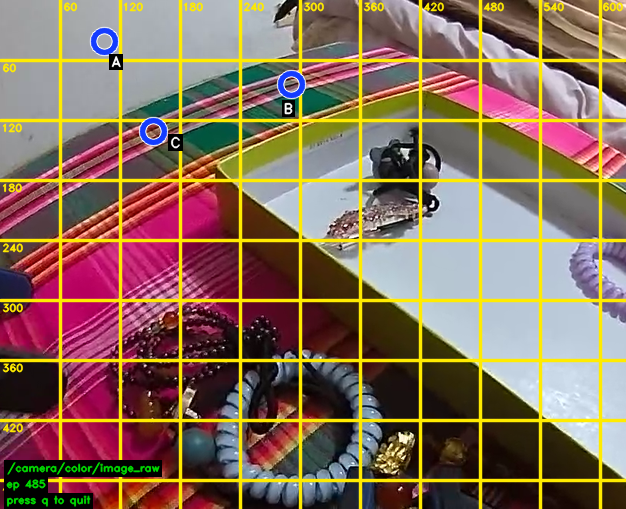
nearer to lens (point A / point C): point C
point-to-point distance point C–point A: 1.114 m
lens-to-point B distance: 0.357 m
